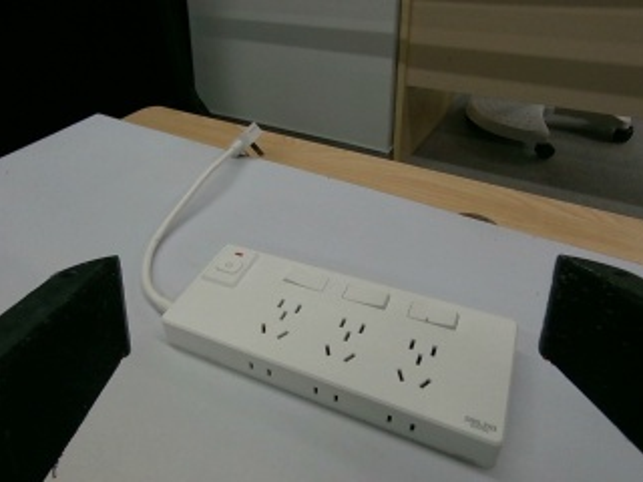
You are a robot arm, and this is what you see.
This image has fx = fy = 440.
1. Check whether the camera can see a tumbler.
No.
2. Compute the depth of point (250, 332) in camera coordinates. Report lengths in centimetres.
27.3 cm.
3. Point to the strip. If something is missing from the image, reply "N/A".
(336, 302)
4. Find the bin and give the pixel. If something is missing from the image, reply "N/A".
N/A
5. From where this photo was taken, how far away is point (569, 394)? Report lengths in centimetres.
26.4 cm.
